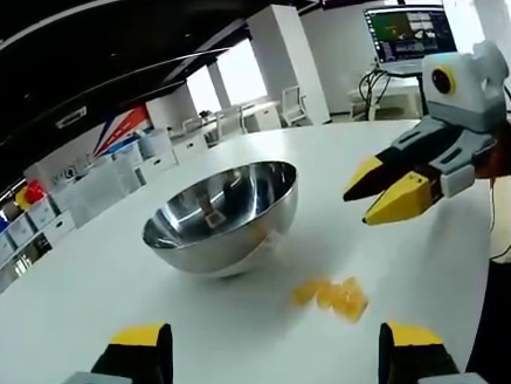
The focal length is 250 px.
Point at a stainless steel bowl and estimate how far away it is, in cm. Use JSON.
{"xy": [220, 224], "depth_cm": 32.7}
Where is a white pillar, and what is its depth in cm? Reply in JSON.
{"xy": [283, 52], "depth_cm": 348.8}
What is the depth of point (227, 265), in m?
0.226
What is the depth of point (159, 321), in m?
0.251
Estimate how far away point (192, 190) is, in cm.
34.6
